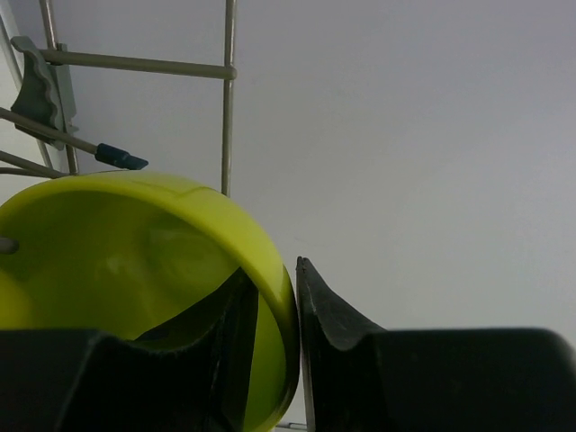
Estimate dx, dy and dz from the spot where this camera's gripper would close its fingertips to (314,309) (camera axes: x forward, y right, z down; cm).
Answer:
(-6.0, 1.1, 0.4)

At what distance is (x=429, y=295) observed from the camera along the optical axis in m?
0.394

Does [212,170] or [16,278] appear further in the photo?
[212,170]

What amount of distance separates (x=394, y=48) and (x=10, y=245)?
0.262 m

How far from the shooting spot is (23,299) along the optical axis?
13.4cm

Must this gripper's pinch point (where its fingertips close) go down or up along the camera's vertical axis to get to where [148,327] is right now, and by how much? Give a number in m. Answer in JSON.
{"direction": "down", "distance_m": 0.030}

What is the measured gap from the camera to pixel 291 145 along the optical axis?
12.18 inches

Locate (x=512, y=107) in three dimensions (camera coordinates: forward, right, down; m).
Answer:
(0.282, 0.178, -0.089)

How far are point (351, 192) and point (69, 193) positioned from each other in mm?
248

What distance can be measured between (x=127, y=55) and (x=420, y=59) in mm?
227

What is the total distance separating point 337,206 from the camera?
0.340 m

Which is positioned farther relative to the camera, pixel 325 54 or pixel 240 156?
pixel 240 156

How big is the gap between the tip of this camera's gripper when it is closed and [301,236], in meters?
0.212

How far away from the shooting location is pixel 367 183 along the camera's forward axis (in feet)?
1.065

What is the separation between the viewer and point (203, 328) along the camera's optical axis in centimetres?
7.7

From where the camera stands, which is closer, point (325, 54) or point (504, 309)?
point (325, 54)

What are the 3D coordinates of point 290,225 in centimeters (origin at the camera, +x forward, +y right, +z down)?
(35.5, 0.0, 0.7)

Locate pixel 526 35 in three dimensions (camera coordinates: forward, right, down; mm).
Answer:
(253, 171, -132)

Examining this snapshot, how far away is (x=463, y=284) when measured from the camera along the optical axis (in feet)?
1.260

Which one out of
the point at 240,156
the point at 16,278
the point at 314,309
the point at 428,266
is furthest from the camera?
the point at 428,266

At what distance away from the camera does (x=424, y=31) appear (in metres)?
0.255

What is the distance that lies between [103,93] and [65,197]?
0.210m

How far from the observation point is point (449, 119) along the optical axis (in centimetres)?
28.9

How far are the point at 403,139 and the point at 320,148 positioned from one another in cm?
7.0

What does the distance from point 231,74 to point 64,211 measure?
0.087 m

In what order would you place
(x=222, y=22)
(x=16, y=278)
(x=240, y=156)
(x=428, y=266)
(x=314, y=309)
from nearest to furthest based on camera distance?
(x=314, y=309) < (x=16, y=278) < (x=222, y=22) < (x=240, y=156) < (x=428, y=266)

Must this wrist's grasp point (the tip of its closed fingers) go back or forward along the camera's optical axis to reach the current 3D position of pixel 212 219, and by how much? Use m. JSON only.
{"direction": "back", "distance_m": 0.051}
